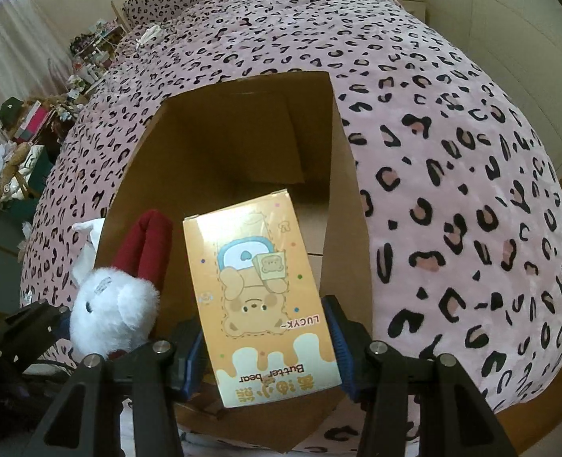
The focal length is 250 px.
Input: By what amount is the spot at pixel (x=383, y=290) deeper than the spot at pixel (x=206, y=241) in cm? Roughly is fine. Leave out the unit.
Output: 14
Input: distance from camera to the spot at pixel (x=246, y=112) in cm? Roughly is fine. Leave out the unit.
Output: 19
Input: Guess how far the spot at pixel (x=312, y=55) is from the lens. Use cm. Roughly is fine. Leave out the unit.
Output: 41
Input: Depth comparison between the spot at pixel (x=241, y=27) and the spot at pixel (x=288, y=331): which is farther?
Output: spot at pixel (x=241, y=27)
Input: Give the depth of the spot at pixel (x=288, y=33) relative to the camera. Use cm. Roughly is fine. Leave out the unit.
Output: 49
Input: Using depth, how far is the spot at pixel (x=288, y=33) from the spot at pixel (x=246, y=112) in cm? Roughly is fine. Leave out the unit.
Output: 52
